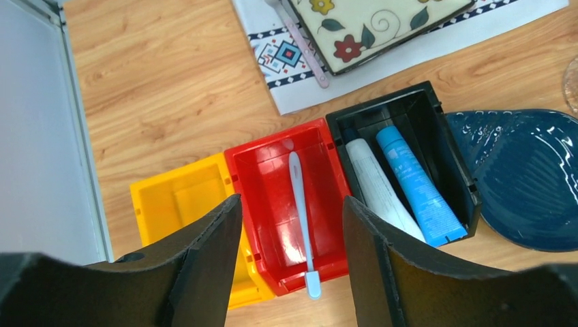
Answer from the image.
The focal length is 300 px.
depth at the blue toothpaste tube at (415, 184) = 13.2 inches
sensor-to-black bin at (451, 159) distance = 12.2 inches
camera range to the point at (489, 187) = 13.6 inches
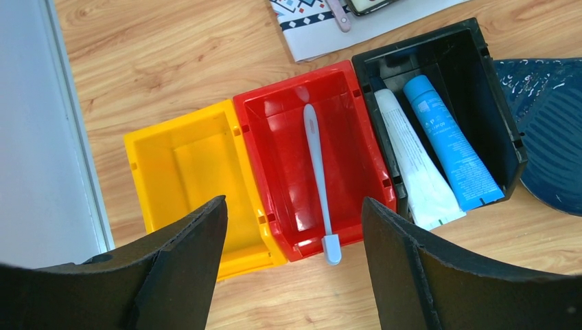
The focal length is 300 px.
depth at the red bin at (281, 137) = 14.1 inches
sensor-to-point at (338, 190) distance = 13.7 inches
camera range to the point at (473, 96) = 11.7 inches
